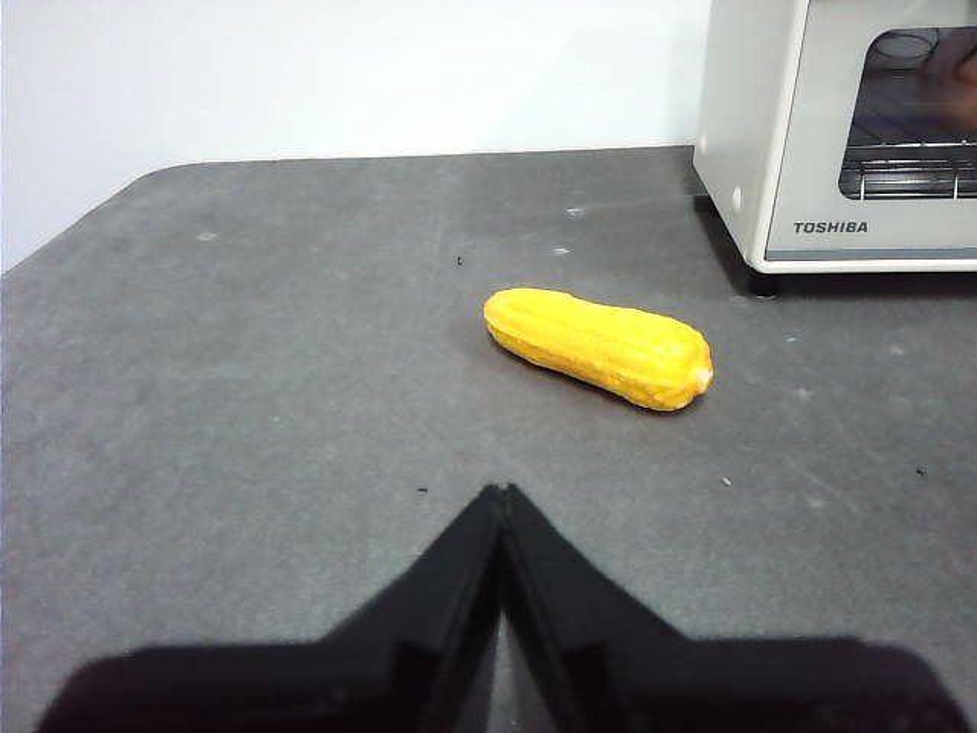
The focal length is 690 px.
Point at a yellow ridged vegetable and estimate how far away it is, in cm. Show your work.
Pixel: (596, 345)
Edge pixels: (485, 319), (713, 376)
Size in the image = √((713 − 485)² + (376 − 319)²) = 235 px
Actual size ≈ 12.9 cm
Distance = focal length × actual size / size in the image = 690 × 12.9 / 235 = 37.9 cm
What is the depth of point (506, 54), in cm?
70.4
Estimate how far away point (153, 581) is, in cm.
27.6
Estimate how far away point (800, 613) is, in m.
0.249
